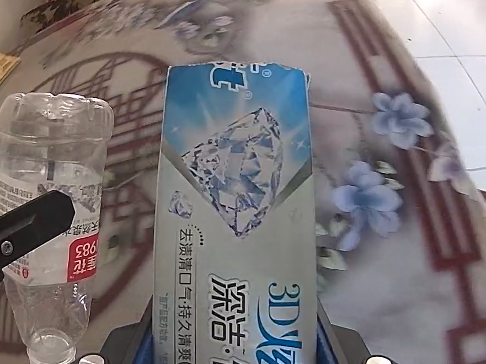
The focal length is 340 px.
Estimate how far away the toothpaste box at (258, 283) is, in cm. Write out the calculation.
Actual size ≈ 4.7 cm
Endpoints: (154, 280), (315, 285)
Size in pixels = √((315 - 154)² + (285 - 280)²) = 161 px
Distance from the camera = focal length · actual size / size in pixels = 340 · 4.7 / 161 = 9.9 cm
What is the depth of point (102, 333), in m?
0.26
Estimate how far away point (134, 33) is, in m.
0.45
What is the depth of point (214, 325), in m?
0.09
